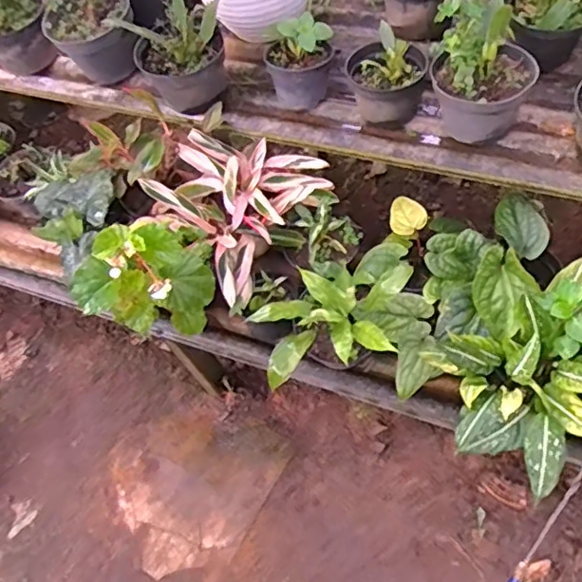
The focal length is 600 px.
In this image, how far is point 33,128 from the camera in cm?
247.4

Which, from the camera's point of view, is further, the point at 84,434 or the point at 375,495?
the point at 84,434

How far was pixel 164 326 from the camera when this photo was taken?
1.35 m

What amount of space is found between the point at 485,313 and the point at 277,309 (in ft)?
1.19

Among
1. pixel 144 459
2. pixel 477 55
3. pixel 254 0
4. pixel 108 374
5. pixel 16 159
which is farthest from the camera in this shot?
pixel 108 374

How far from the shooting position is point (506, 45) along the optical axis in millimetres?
1005

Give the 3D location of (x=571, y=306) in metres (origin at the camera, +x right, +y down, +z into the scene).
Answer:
(0.453, 0.023, 0.953)

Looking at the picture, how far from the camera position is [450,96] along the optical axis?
3.322 feet

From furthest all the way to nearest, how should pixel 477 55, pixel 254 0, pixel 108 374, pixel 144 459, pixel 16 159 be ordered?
pixel 108 374 > pixel 144 459 > pixel 16 159 > pixel 254 0 > pixel 477 55

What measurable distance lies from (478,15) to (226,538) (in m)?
1.29

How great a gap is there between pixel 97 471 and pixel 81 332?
1.527ft

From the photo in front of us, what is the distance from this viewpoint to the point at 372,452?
5.190ft

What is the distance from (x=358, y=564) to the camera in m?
1.44

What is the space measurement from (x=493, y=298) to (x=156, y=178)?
0.74 meters

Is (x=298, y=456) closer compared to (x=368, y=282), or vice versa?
(x=368, y=282)

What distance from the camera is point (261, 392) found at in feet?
5.58

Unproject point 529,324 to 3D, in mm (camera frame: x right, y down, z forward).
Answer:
(387, 52, 964)

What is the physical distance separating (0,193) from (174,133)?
59.4 centimetres

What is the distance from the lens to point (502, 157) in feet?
3.50

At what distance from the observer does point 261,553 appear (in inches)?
59.27

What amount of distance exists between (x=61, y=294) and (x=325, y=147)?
802mm

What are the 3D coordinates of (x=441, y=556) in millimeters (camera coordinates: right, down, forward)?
(344, 594, 1408)

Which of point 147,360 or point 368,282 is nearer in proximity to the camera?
point 368,282
